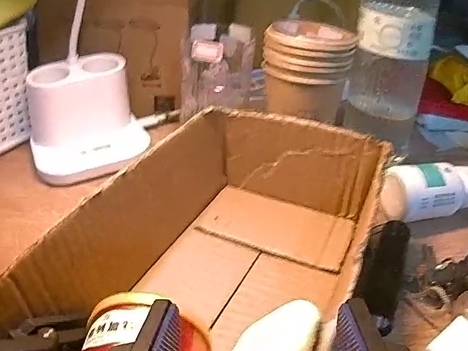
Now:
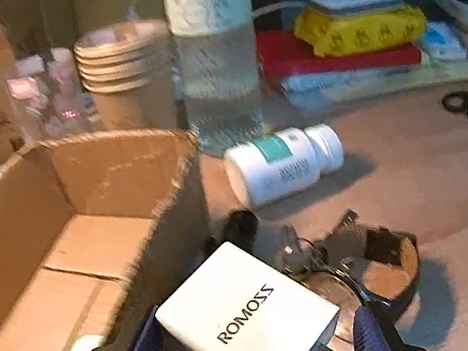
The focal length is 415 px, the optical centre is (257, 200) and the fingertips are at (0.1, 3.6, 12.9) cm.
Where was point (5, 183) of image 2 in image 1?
[184, 136]
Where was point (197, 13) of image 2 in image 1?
[392, 37]
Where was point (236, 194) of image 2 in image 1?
[385, 206]
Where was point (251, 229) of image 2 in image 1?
[405, 240]
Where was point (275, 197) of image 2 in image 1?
[421, 217]
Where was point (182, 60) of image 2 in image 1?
[361, 73]
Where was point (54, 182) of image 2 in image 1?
[220, 149]
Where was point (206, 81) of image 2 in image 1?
[374, 98]
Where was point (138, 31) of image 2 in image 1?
[323, 34]
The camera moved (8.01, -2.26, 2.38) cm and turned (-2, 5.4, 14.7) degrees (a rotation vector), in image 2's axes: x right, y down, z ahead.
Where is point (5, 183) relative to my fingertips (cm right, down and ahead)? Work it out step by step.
Same point in image 1: (184, 136)
Lens distortion: too large to triangulate
Depth ≈ 22.8 cm
Right of the camera ≈ -15.9 cm
Down from the camera ≈ -1.0 cm
Offset = (right, down, depth) - fingertips = (-15.9, -1.0, 22.8) - (0.1, 3.6, 12.9) = (-16.0, -4.6, 9.9) cm
Between the fingers? no
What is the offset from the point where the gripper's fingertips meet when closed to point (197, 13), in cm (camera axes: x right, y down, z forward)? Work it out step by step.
Same point in image 1: (392, 37)
Lens distortion: too large to triangulate
Depth ≈ 26.0 cm
Right of the camera ≈ -4.1 cm
Down from the camera ≈ -12.7 cm
Offset = (right, down, depth) - fingertips = (-4.1, -12.7, 26.0) - (0.1, 3.6, 12.9) = (-4.2, -16.3, 13.1) cm
Between the fingers? no
